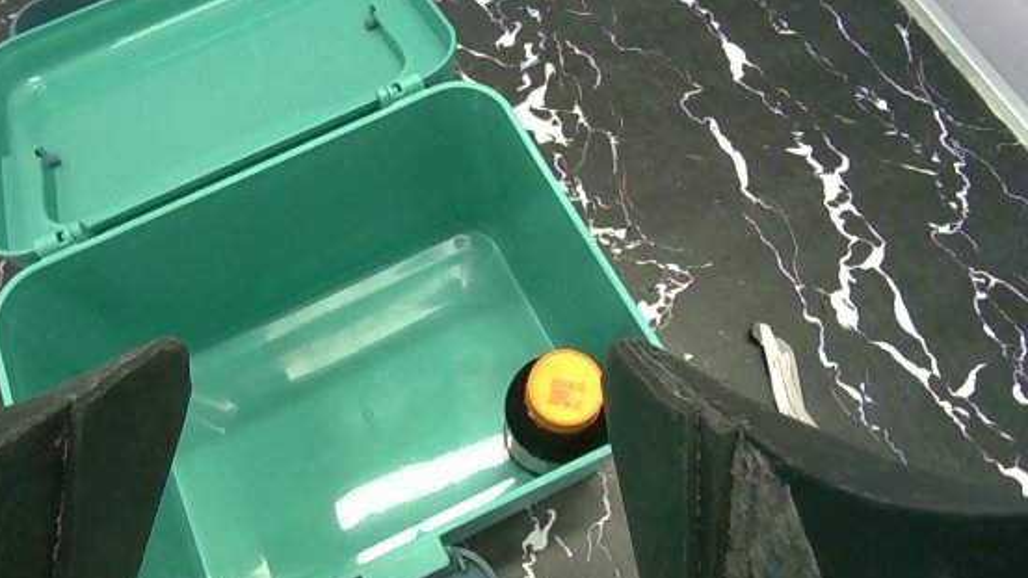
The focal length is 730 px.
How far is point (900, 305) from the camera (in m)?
0.370
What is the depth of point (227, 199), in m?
0.292
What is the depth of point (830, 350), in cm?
36.5
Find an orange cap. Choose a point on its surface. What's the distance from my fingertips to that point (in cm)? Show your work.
Where the fingertips would meet: pixel (394, 353), depth ≈ 14.9 cm
Orange cap: pixel (564, 393), depth ≈ 26.7 cm
Ahead = object depth - fingertip depth = 26.7 - 14.9 = 11.8 cm
Right of the fingertips ≈ 5.5 cm
Down from the fingertips ≈ 2.8 cm
Distance = √(ahead² + right² + down²) = √(11.8² + 5.5² + 2.8²) = 13.3 cm
